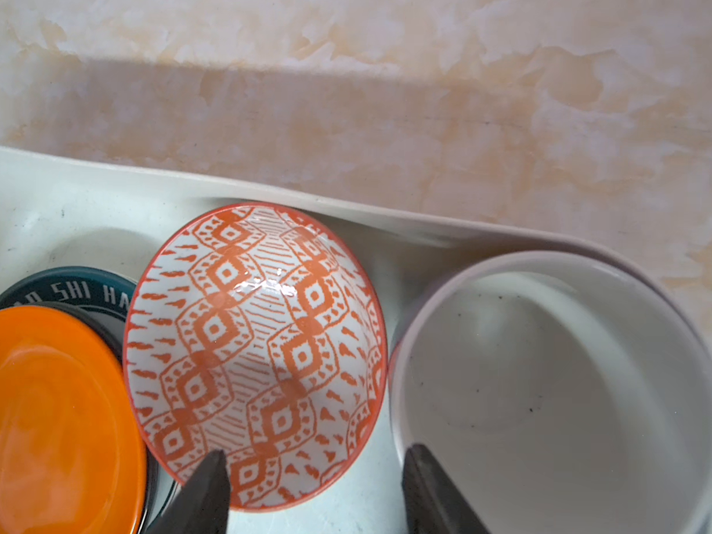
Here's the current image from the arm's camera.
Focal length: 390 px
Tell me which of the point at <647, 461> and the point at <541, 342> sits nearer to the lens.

the point at <647, 461>

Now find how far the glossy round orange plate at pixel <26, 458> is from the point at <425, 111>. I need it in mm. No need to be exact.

286 mm

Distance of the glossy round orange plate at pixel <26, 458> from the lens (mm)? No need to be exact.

206 mm

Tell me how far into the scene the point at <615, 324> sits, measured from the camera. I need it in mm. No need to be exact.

138 mm

